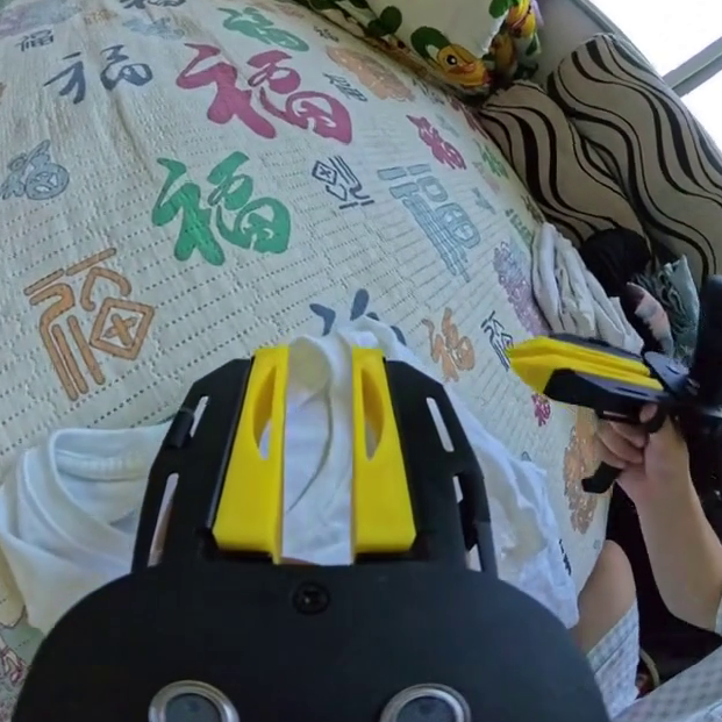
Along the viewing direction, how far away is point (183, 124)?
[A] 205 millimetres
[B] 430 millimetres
[A] 205 millimetres
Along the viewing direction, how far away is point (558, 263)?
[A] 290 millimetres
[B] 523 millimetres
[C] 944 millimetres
[B] 523 millimetres
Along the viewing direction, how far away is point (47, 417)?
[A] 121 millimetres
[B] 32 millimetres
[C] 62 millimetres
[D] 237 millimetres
[A] 121 millimetres
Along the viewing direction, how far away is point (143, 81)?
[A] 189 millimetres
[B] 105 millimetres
[A] 189 millimetres
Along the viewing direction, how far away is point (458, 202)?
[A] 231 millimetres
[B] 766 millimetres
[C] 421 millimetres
[C] 421 millimetres
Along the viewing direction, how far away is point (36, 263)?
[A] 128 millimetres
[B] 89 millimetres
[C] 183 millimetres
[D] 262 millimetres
[A] 128 millimetres
